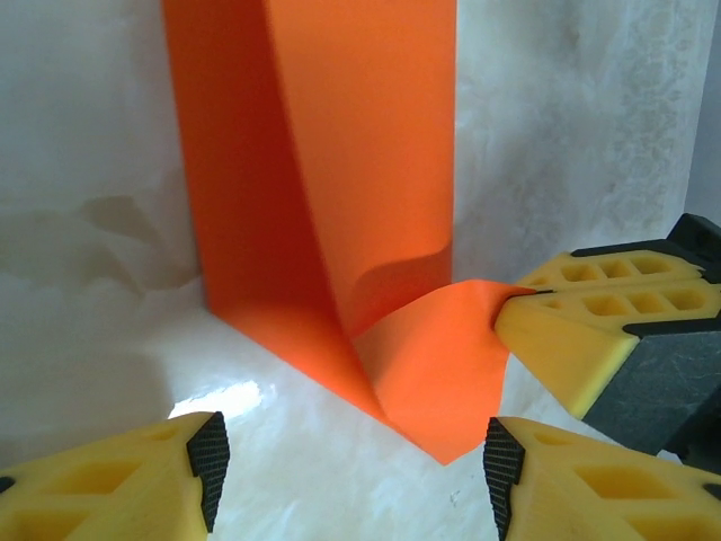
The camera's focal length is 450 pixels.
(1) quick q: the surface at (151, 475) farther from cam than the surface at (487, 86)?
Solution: No.
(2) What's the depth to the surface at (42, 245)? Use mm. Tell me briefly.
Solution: The depth of the surface at (42, 245) is 77 mm.
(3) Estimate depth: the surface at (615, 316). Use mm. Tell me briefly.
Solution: The distance between the lens and the surface at (615, 316) is 134 mm.
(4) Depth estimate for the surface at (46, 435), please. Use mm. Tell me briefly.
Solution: The camera sees the surface at (46, 435) at a depth of 82 mm.
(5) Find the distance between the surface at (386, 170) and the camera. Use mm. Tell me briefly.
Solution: Seen from the camera, the surface at (386, 170) lies at a depth of 137 mm.
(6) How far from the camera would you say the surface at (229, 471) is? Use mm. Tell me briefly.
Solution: The surface at (229, 471) has a depth from the camera of 113 mm.
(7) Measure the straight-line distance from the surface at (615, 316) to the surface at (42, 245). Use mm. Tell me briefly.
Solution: The 3D distance between the surface at (615, 316) and the surface at (42, 245) comes to 147 mm.
